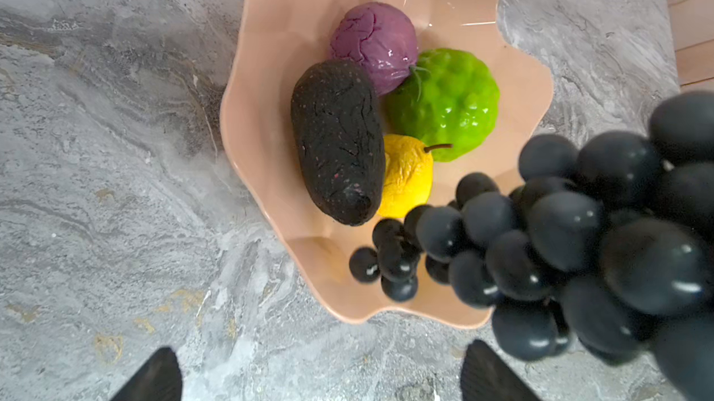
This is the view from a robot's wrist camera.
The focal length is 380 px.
**Question:** Does the avocado sit sideways between the bumpy green fruit at pixel (443, 106) and the image's right edge?
(A) no
(B) yes
**Answer:** (A) no

**Question:** Which direction word would guide someone correctly about where the bumpy green fruit at pixel (443, 106) is relative to the avocado, right or left?
(A) left
(B) right
**Answer:** (B) right

**Question:** Trimming the picture strip by strip from its top, does the purple fruit at pixel (374, 40) survive longer than the bumpy green fruit at pixel (443, 106)?
(A) no
(B) yes
**Answer:** (A) no

**Question:** Treating the image as a 2D array with row 0 at the bottom, is the avocado in a lower-numbered row than the purple fruit at pixel (374, 40)?
(A) yes
(B) no
**Answer:** (A) yes

